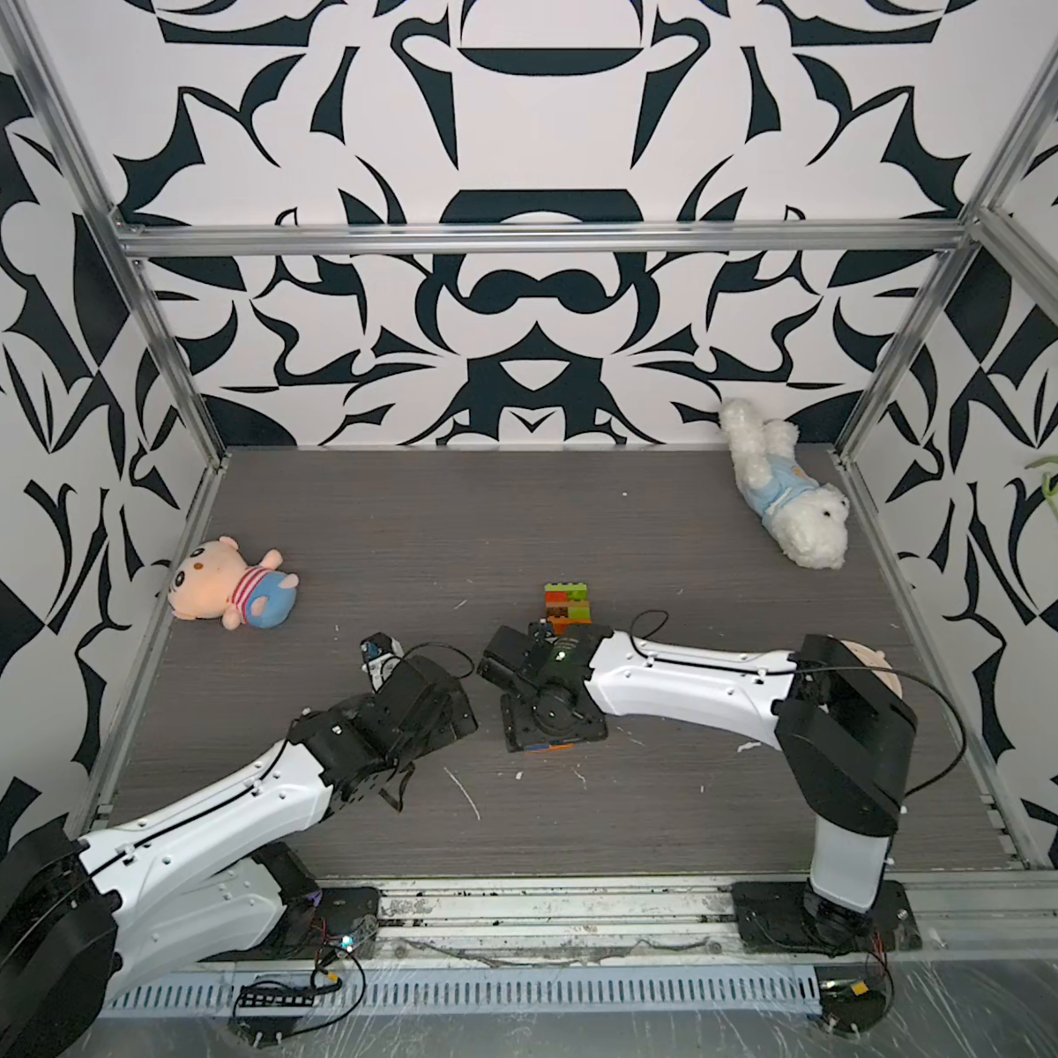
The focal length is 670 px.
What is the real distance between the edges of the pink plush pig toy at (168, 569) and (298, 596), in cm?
18.3
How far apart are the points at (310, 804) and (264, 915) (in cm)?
15.6
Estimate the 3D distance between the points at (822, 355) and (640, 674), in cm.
81.1
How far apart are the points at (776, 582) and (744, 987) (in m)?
0.558
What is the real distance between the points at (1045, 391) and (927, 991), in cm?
70.9
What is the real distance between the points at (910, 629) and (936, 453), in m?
0.276
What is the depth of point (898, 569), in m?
1.131
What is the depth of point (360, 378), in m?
1.144
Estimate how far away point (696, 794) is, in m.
0.847
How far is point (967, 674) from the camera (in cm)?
95.9
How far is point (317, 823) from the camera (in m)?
0.567
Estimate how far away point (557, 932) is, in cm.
74.9
